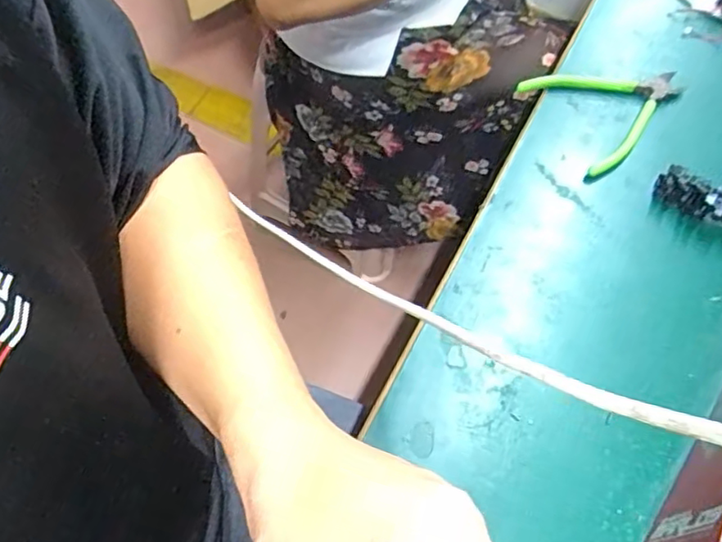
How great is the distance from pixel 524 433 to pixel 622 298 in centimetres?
12.9

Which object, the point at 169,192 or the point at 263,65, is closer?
the point at 169,192

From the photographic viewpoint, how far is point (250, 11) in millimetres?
1445

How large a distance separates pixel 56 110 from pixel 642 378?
37.3 cm

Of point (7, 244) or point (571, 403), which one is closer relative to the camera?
point (7, 244)

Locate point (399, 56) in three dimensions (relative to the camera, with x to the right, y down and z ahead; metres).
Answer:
(0.048, -0.272, 0.758)

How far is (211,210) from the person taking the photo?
35.4 centimetres

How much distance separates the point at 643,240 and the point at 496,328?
0.143m

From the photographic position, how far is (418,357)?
1.304ft

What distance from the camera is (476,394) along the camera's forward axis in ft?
1.308

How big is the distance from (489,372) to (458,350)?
2.5 cm

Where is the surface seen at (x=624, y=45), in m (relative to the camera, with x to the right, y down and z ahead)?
(0.254, -0.218, 0.577)

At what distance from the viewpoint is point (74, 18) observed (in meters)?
0.234

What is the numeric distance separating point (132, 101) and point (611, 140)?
389 millimetres

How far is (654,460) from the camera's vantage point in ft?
1.216

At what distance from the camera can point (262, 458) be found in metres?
0.240

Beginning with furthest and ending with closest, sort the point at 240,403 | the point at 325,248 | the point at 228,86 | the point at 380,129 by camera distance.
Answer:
the point at 228,86 → the point at 325,248 → the point at 380,129 → the point at 240,403

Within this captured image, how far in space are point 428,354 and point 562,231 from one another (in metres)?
0.152

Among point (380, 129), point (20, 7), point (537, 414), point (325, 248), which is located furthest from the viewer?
point (325, 248)

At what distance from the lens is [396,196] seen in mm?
1009

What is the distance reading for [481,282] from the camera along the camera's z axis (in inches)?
17.31

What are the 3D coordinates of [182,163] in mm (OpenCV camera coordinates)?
(-108, -65, 362)

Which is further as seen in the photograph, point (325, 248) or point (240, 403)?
point (325, 248)
